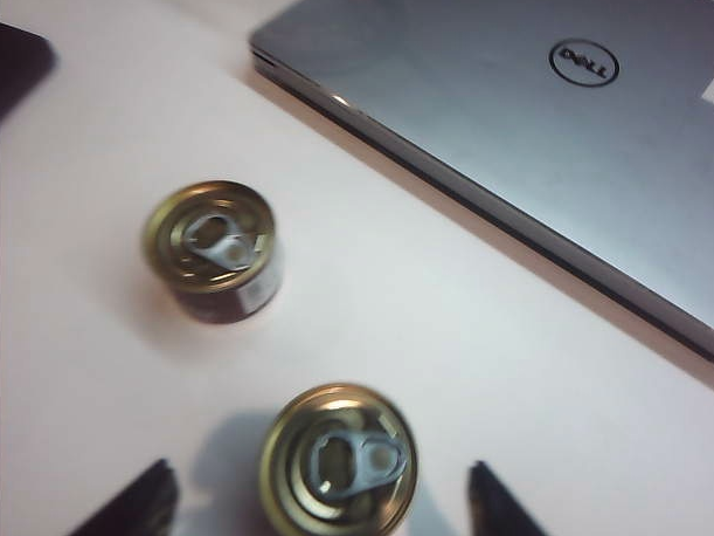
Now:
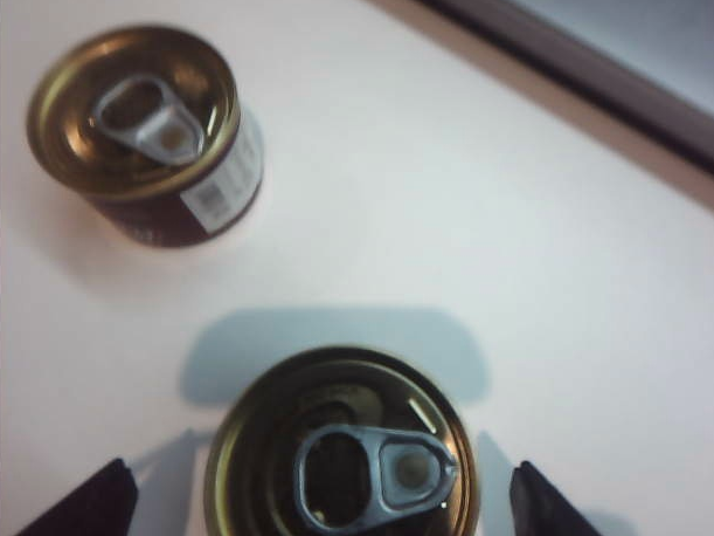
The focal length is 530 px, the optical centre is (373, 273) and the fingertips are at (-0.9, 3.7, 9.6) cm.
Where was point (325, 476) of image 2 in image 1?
[329, 463]
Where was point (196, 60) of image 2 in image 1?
[251, 205]
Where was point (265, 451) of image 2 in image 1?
[294, 446]
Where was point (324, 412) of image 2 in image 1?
[329, 424]
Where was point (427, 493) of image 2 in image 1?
[389, 472]
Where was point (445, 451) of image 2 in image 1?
[401, 446]
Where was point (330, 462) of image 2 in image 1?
[332, 455]
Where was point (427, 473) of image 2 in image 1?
[389, 460]
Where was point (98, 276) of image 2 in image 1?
[168, 343]
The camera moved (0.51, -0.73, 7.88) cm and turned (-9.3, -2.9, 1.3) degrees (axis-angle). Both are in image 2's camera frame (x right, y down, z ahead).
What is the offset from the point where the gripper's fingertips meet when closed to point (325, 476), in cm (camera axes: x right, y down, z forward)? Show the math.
Same point in image 1: (329, 463)
Lens distortion: small
With the camera's turn undone = (329, 463) rotated by (9.3, 2.9, -1.3) degrees = (360, 371)
Disparity in y = 371 - 476 = -105 px
Pixels from centre = 371 - 273 = 98 px
Depth = (focal length * move down - pixels from centre * move ahead) / disparity = (530 * (-0.73) - 98 * 7.88) / (-105) = (-386.9 - 772.24) / (-105) = -1159.14 / (-105) = 11.0 cm
Right of the camera = (x - centre x) * depth / focal length = (325 - 373) * 11.0 / 530 = -1.0 cm
Down from the camera = (y - centre y) * depth / focal length = (476 - 273) * 11.0 / 530 = 4.2 cm
From the fingertips = (right, down, depth) - fingertips = (-1.0, 4.2, 11.0) - (-0.9, 3.7, 9.6) = (-0.1, 0.5, 1.4) cm
Would closing now pinch that exact spot? maybe
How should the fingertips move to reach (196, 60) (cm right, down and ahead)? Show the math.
Same point in image 1: (251, 205)
Lens distortion: small
With the camera's turn undone = (251, 205) rotated by (9.3, 2.9, -1.3) degrees = (273, 119)
Disparity in x = 273 - 196 = 77 px
Pixels from centre = 273 - 373 = -100 px
Depth = (focal length * move right - pixels from centre * move ahead) / disparity = (530 * 0.51 - (-100) * 7.88) / 77 = (270.3 - (-788)) / 77 = 1058.3 / 77 = 13.7 cm
Right of the camera = (x - centre x) * depth / focal length = (196 - 373) * 13.7 / 530 = -4.6 cm
Down from the camera = (y - centre y) * depth / focal length = (60 - 273) * 13.7 / 530 = -5.5 cm
From the fingertips = (right, down, depth) - fingertips = (-4.6, -5.5, 13.7) - (-0.9, 3.7, 9.6) = (-3.7, -9.2, 4.1) cm
Would closing now pinch that exact spot? no
